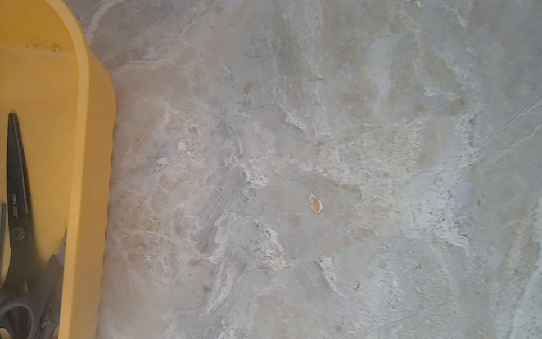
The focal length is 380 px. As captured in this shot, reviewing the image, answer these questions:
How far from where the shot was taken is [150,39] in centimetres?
25.8

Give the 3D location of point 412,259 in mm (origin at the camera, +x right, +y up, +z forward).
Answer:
(87, -54, 245)

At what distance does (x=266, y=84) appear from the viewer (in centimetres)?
25.5

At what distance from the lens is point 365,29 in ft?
0.842

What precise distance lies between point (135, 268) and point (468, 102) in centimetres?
23.4

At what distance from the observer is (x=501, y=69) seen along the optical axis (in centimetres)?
25.4

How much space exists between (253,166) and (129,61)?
0.107 m

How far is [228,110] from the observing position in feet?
0.831

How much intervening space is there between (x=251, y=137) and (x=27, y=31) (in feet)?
0.529

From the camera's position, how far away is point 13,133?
246 mm

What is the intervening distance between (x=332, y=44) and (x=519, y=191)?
5.54 inches

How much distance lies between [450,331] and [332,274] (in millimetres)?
79

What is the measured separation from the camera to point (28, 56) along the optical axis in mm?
255

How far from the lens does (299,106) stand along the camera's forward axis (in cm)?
25.3

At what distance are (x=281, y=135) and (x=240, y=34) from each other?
68 millimetres

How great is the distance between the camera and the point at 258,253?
0.246m

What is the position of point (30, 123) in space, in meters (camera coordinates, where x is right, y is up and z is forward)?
(-0.168, 0.029, 0.251)

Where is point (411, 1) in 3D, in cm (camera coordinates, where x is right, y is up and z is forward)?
(8.4, 9.3, 25.7)
